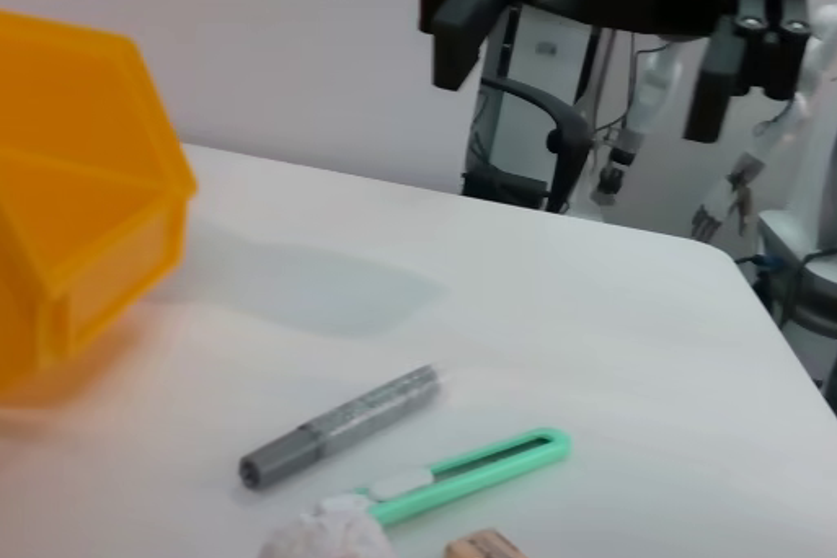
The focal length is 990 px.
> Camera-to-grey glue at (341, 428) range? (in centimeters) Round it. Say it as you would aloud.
thirty-seven centimetres
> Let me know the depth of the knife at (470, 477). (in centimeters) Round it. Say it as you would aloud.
thirty-six centimetres
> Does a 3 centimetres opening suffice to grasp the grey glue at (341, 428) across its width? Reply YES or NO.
YES
